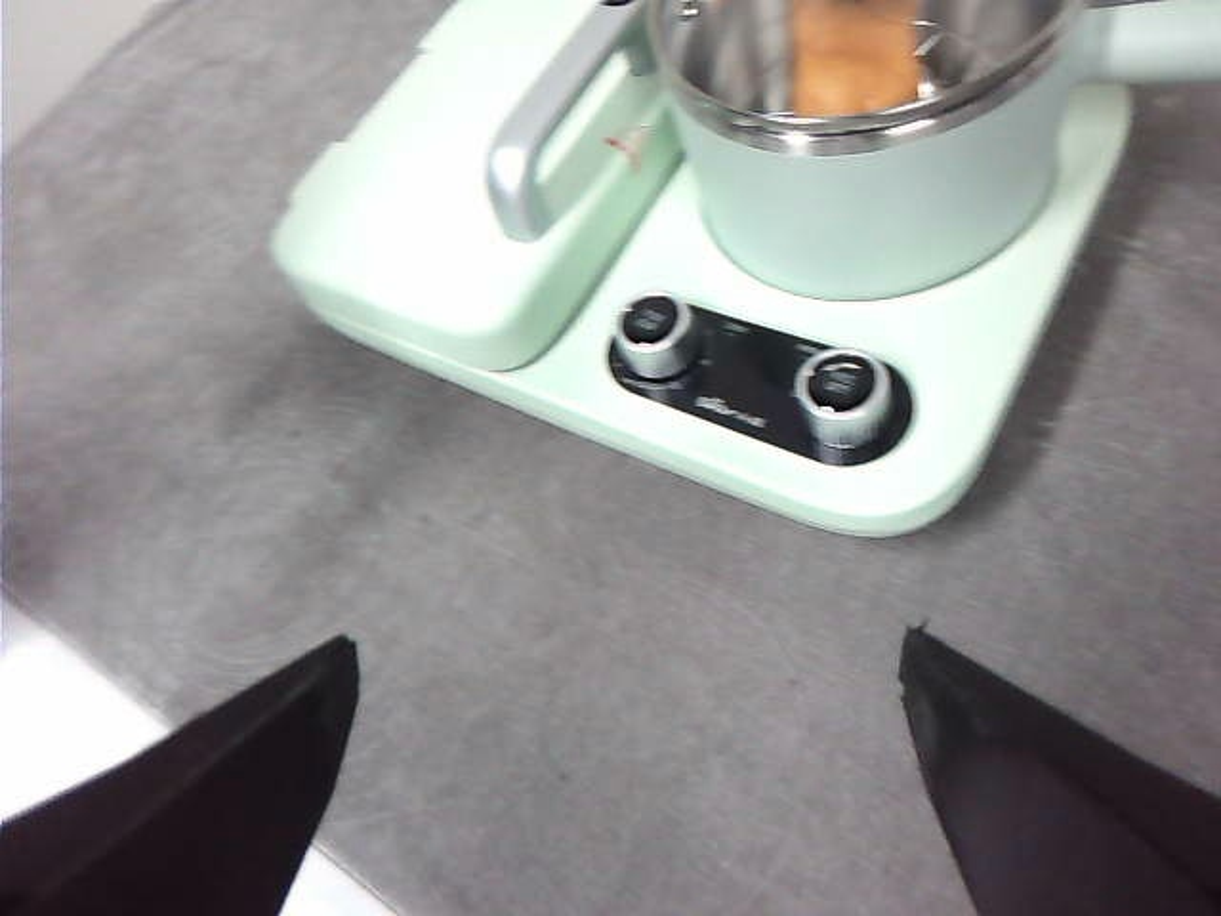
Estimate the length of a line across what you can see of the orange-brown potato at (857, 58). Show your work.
Real size: about 4.5 cm
Endpoints: (794, 58), (916, 58)
Size in pixels = 916 - 794 = 122 px
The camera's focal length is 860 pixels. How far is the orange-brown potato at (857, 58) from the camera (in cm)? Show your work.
Depth = focal length * real size / size in pixels = 860 * 4.5 / 122 = 31.7 cm
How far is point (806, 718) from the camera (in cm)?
34.0
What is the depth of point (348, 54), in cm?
68.9
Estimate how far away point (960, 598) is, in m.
0.348
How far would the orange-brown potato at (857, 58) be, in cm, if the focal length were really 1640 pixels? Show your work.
Depth = focal length * real size / size in pixels = 1640 * 4.5 / 122 = 60.5 cm
